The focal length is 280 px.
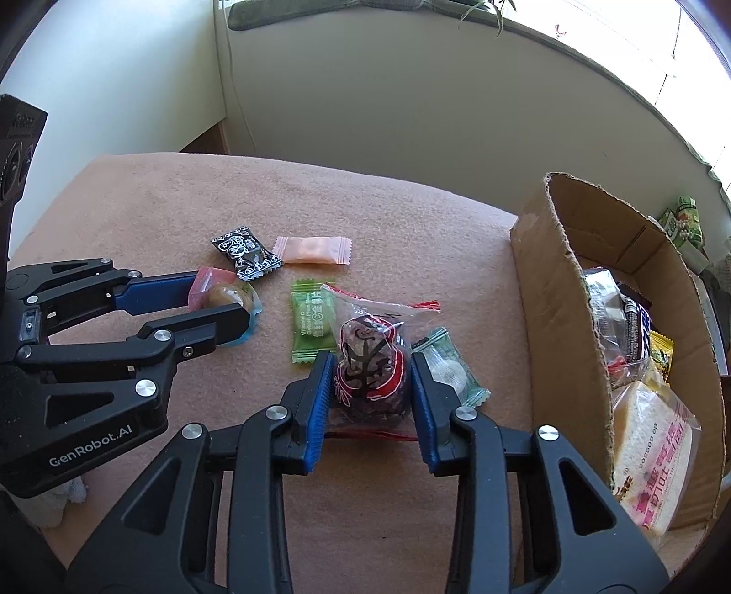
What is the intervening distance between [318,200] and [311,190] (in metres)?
0.013

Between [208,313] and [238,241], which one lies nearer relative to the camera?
[208,313]

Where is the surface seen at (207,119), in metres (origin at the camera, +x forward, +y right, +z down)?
(0.521, -0.395, -0.419)

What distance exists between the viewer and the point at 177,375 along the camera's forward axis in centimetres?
12.0

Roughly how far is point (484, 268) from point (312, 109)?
0.548m

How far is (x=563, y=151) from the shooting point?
1.416 ft

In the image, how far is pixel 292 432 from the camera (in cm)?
7.3

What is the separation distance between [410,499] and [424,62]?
592 mm

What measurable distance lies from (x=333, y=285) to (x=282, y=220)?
66 mm

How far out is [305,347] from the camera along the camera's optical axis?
13.3 cm

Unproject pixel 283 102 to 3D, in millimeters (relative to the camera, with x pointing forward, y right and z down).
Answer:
(513, -187, -417)

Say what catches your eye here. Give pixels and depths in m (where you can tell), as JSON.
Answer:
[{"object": "pale green candy", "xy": [450, 365], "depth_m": 0.129}, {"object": "dark red-and-black snack pouch", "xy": [371, 371], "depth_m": 0.095}, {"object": "open cardboard box", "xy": [559, 292], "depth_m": 0.108}, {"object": "green carton", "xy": [685, 224]}, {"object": "bread pack", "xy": [653, 452]}]

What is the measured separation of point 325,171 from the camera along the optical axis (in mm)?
221

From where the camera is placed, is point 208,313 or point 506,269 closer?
point 208,313

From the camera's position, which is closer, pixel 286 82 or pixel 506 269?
pixel 506 269

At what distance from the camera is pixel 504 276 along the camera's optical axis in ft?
0.550

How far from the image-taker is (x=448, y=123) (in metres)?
0.478

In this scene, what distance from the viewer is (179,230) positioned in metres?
0.173
